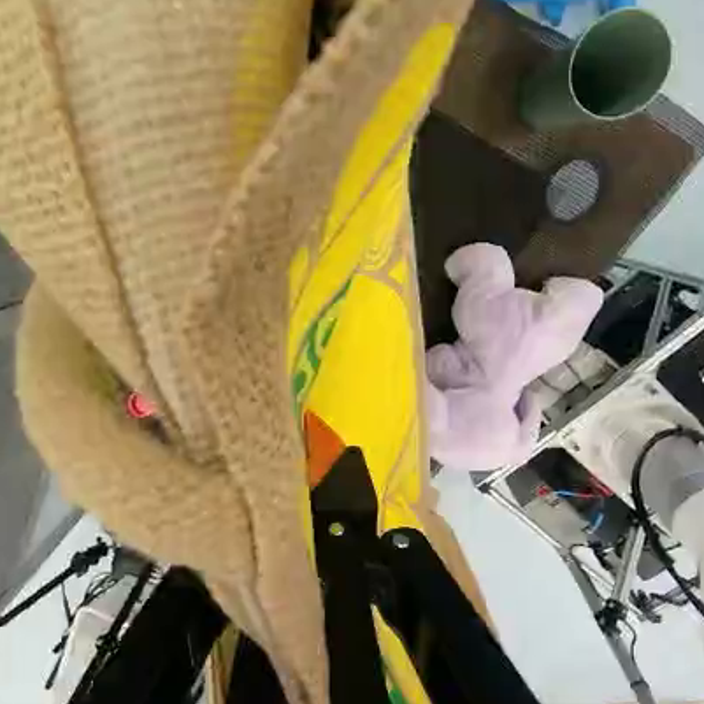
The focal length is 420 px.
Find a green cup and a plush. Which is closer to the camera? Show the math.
Green cup: at (603, 78), depth ~ 44.8 cm
Plush: at (518, 332), depth ~ 50.9 cm
Depths: 44.8 < 50.9
Closer to the camera: green cup
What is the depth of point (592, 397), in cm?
75.8
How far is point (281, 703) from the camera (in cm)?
8.5
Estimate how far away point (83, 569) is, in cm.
119.1
